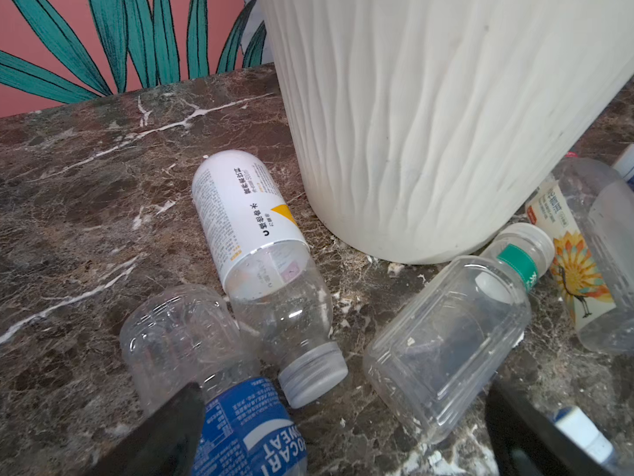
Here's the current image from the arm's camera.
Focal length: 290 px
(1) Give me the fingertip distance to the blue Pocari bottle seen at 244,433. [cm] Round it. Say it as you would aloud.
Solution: eight centimetres
